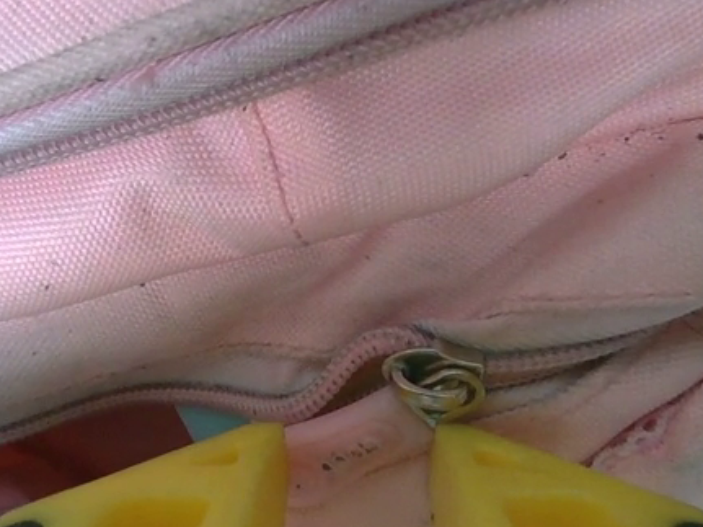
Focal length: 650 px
The metal zip slider @ column 433, row 380 sits 17 mm from the gripper's fingertips.
